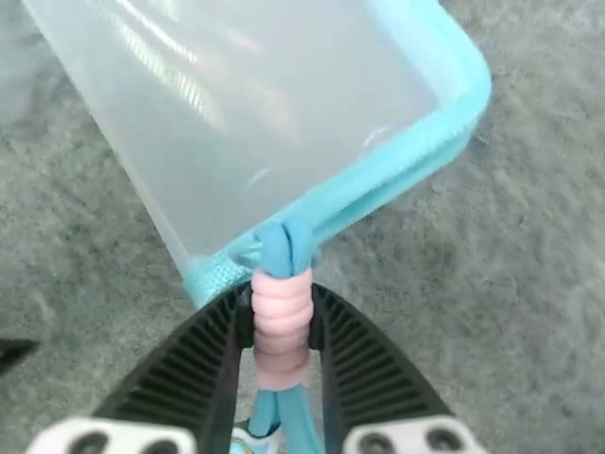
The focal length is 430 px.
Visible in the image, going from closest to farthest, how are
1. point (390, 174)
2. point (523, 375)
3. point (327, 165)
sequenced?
point (390, 174)
point (327, 165)
point (523, 375)

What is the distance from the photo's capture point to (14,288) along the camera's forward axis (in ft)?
0.607

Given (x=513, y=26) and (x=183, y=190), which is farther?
(x=513, y=26)

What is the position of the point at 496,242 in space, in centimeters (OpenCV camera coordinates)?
(8.9, 0.7, 20.5)

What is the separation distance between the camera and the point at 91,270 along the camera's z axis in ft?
0.616

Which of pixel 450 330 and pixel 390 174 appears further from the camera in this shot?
pixel 450 330

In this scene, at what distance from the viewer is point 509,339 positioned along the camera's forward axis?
0.205 meters

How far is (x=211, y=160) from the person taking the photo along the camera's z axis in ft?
0.599

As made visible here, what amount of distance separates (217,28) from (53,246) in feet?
0.389

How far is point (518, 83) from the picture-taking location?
20.8cm

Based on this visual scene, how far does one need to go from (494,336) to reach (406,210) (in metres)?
0.074

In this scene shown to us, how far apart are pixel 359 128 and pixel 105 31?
118 millimetres

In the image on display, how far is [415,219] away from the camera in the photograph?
0.661 feet

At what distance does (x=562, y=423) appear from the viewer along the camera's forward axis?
0.206 metres

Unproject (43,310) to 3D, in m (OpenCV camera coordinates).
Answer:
(-0.117, 0.036, 0.186)

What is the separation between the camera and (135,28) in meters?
0.182

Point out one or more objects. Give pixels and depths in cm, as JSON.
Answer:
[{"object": "pouch", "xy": [265, 113], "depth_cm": 18.7}]

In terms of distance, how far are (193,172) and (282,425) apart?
0.108 metres
